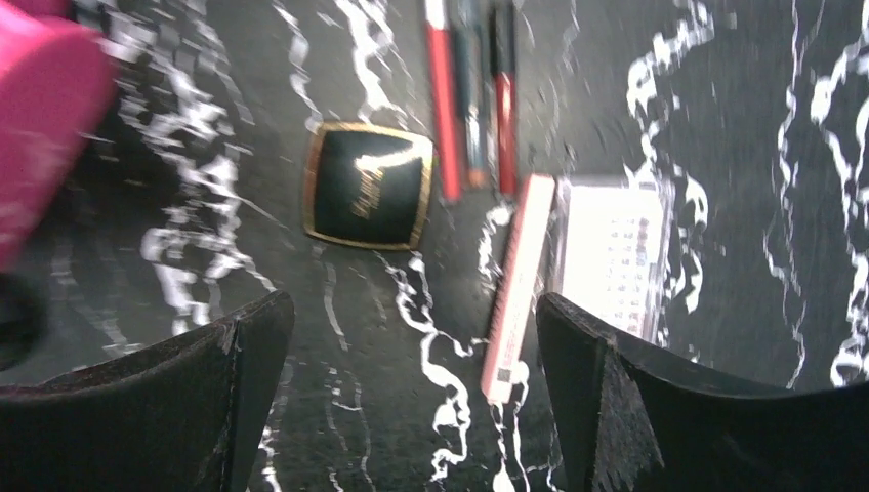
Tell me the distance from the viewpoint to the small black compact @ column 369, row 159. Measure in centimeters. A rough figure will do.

23

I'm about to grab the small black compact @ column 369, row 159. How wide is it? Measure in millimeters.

66

